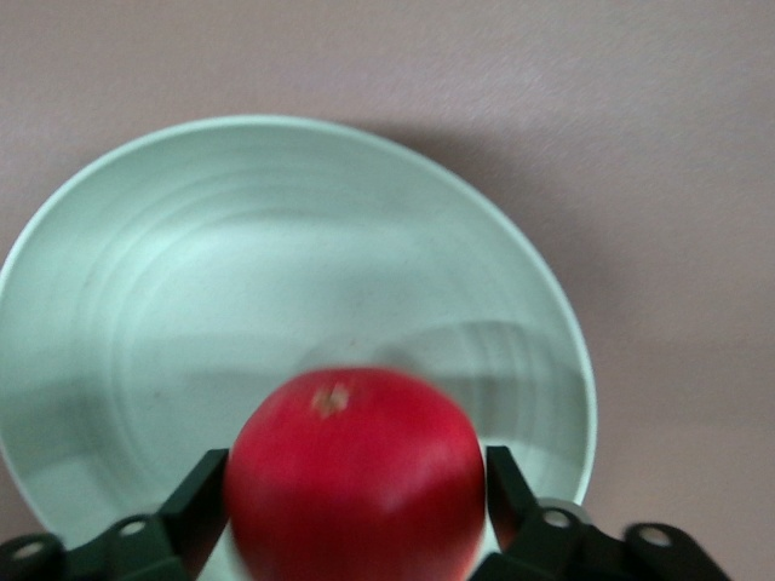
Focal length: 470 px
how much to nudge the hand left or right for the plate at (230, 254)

Left by 0.049 metres.

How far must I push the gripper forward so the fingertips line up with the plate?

Roughly 0.021 metres.

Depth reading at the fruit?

Roughly 0.102 metres.

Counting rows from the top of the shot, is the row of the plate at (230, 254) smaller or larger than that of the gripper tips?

Smaller.

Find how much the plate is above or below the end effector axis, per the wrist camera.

Up by 0.072 metres.

